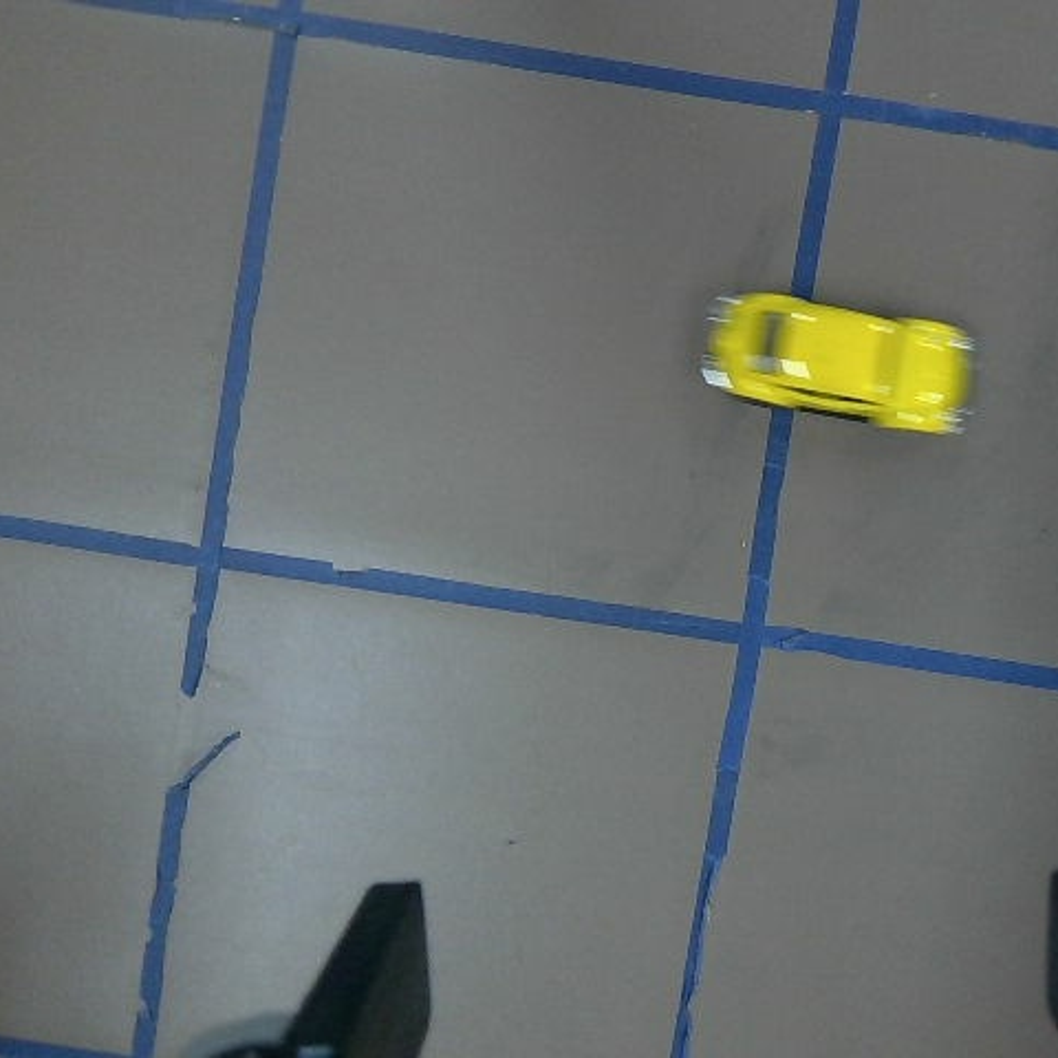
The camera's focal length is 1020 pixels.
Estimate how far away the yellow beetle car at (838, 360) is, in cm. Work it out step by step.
True size ≈ 11.7 cm
Opposite edges: (710, 338), (968, 384)
Size in the image = √((968 − 710)² + (384 − 338)²) = 262 px
Distance from the camera = focal length × true size / size in the image = 1020 × 11.7 / 262 = 45.5 cm
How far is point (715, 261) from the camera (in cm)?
45.8
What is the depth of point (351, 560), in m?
0.462
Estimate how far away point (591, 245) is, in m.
0.456
